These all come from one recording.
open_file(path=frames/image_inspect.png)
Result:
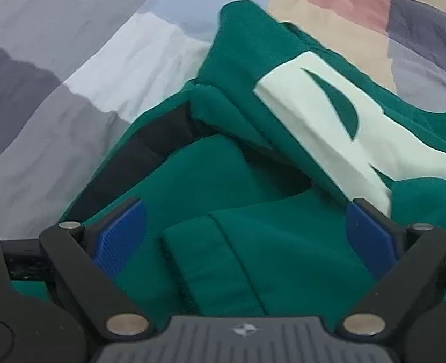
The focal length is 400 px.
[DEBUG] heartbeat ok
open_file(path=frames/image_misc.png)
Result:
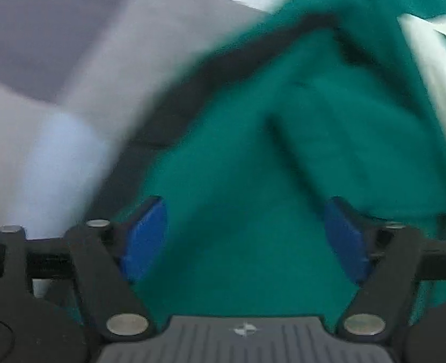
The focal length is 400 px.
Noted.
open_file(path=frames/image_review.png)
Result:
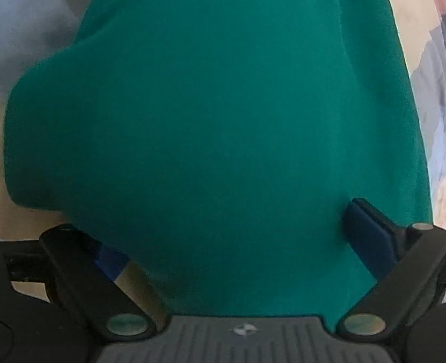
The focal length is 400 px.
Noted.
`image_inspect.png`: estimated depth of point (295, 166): 32.2 centimetres
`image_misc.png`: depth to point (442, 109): 30.1 centimetres
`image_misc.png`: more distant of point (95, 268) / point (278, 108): point (278, 108)
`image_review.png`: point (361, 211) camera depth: 13.4 centimetres
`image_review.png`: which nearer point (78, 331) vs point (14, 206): point (78, 331)
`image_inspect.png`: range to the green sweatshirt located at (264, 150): 32.3 centimetres
